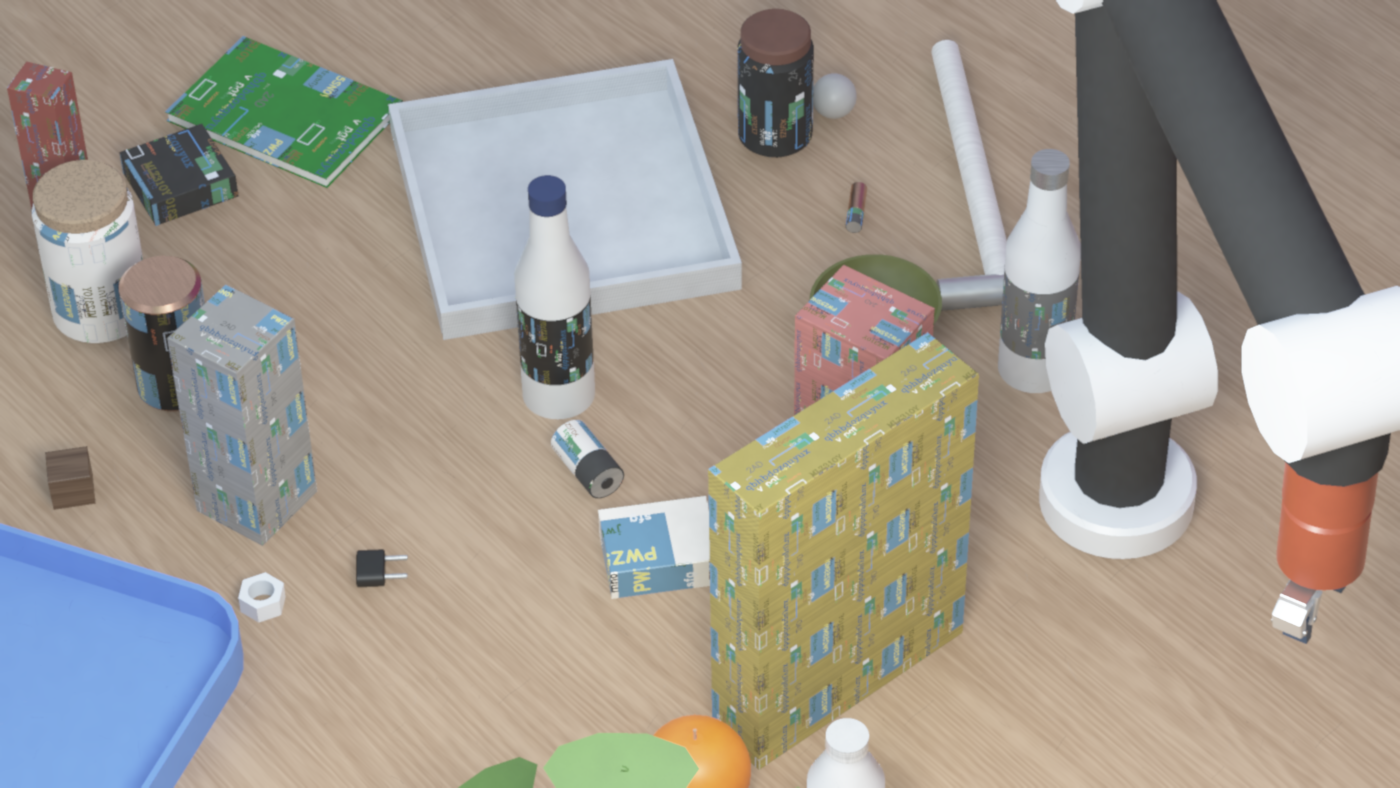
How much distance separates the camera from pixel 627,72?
320 cm
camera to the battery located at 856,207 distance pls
310 cm
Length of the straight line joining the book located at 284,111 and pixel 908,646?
82 cm
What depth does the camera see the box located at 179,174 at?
312 cm
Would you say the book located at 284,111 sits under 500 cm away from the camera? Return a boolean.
true
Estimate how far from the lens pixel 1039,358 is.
294 cm
